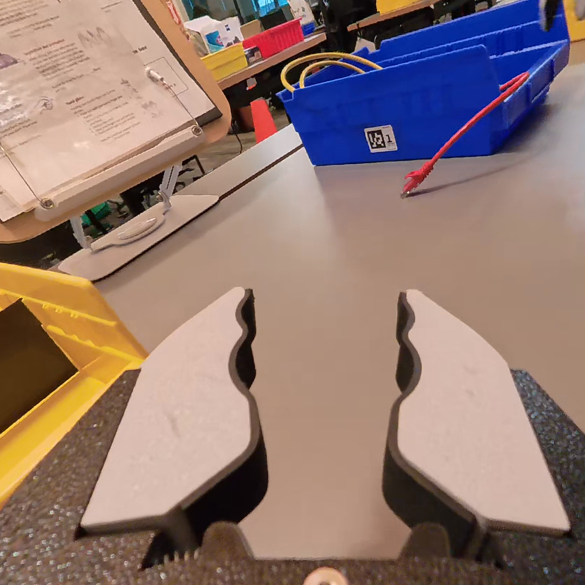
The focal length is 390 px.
Euclidean the smooth grey matte desk near (x=493, y=288)–the surface at (x=304, y=50): 231.2cm.
the smooth grey matte desk near (x=493, y=288) depth estimate: 24.8cm.
estimated depth of the surface at (x=304, y=50): 219.0cm.
